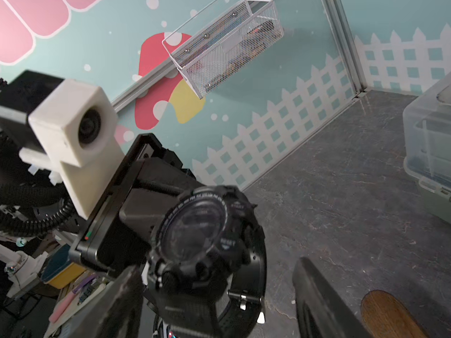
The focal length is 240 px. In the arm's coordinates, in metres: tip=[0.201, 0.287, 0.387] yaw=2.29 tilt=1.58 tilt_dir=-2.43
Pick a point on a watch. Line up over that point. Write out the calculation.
Watch: at (202, 234)
Going straight down, the gripper lands at: (215, 285)
Error right in the image ≈ -0.002 m
Error up in the image ≈ 0.020 m
Image right, in the arm's axes = (cos(yaw), sin(yaw)) = (cos(2.29), sin(2.29)) = (-0.659, 0.752)
Image up, in the arm's axes = (-sin(yaw), cos(yaw)) = (-0.752, -0.659)
Move = error right × image right + error up × image up = -0.002 × (-0.659, 0.752) + 0.020 × (-0.752, -0.659) = (-0.014, -0.015) m
Target = tip + move = (0.201, 0.287) + (-0.014, -0.015) = (0.187, 0.272) m
Length of the move = √((-0.014)² + (-0.015)²) = 0.021 m
Already lined up (within 0.02 m)? 0.021 ≥ 0.02, so no
